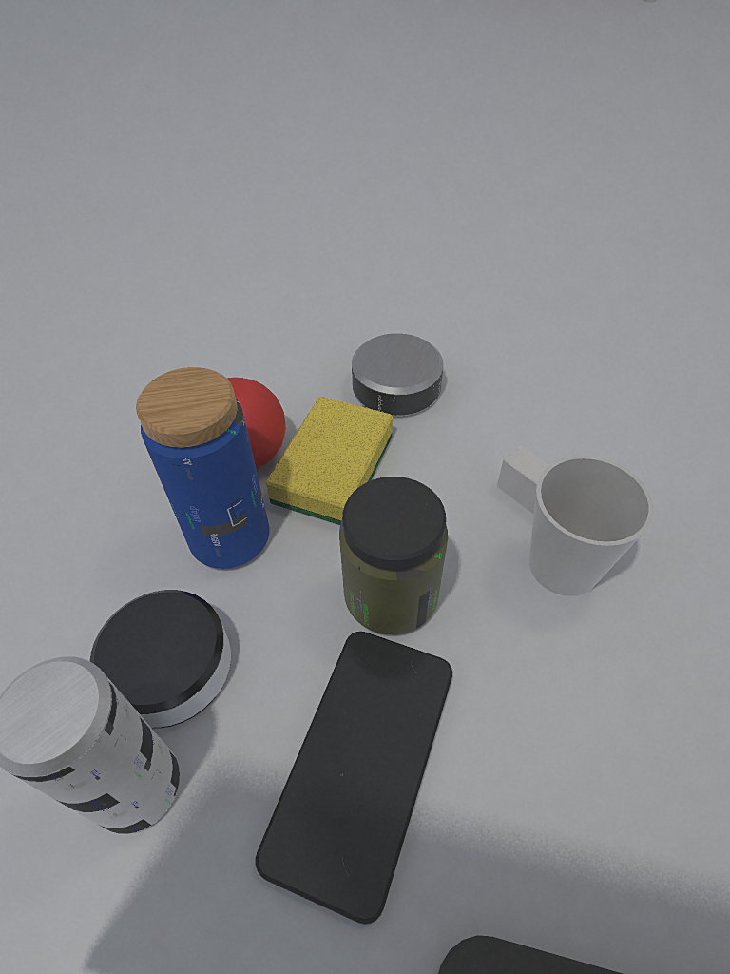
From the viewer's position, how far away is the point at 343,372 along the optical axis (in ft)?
2.01

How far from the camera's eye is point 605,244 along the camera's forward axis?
0.75 metres

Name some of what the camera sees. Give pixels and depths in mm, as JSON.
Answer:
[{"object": "phone", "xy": [356, 778], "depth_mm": 371}, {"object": "sponge", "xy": [330, 458], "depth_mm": 505}]

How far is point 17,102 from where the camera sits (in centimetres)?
106.1

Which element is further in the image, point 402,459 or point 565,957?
point 402,459

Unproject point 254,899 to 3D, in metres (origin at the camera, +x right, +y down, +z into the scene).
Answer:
(-0.061, 0.226, 0.341)

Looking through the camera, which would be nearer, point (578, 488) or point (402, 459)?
point (578, 488)

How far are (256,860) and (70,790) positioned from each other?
0.395 ft

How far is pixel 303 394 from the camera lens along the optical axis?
0.59 metres

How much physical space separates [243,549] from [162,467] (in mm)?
100

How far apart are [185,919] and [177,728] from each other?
104 millimetres

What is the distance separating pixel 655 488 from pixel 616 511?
10.3 centimetres

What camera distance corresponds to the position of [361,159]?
90.7 centimetres

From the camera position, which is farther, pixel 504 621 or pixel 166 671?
pixel 504 621

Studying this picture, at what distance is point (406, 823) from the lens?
35.6 cm

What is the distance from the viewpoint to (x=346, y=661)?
1.369ft

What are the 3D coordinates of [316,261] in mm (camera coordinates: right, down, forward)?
(-57, -269, 739)

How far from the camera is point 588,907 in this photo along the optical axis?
33.6 centimetres
